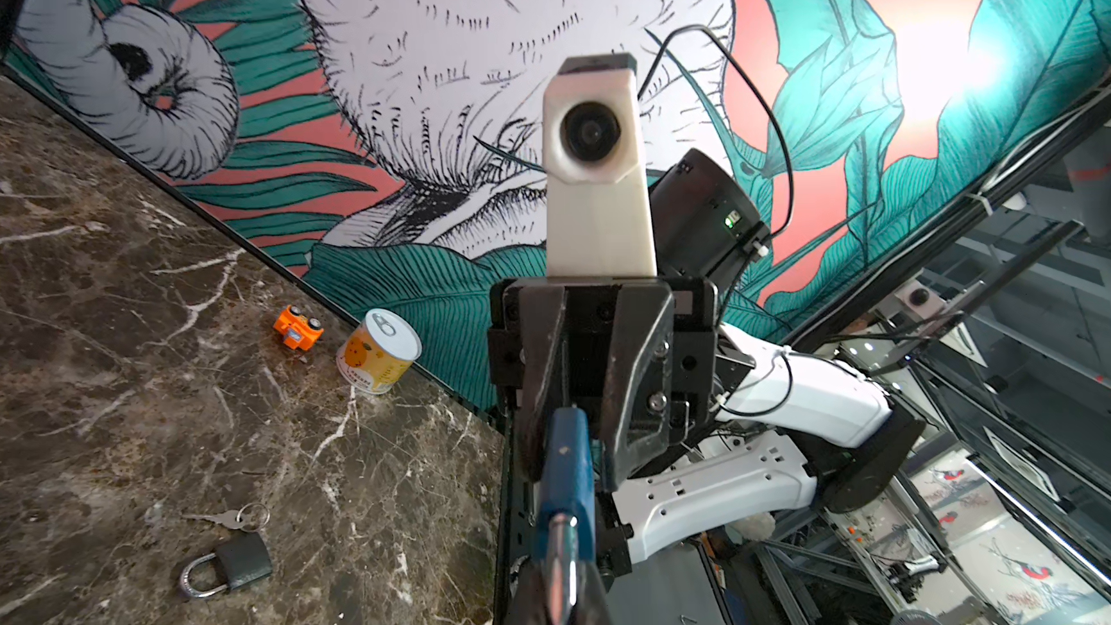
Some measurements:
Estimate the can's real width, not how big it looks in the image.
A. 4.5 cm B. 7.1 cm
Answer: B. 7.1 cm
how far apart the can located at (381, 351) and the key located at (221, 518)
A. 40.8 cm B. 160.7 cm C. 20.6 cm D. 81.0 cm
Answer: C. 20.6 cm
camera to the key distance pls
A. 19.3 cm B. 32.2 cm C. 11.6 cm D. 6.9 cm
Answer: B. 32.2 cm
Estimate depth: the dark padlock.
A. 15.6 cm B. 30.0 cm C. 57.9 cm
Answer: B. 30.0 cm
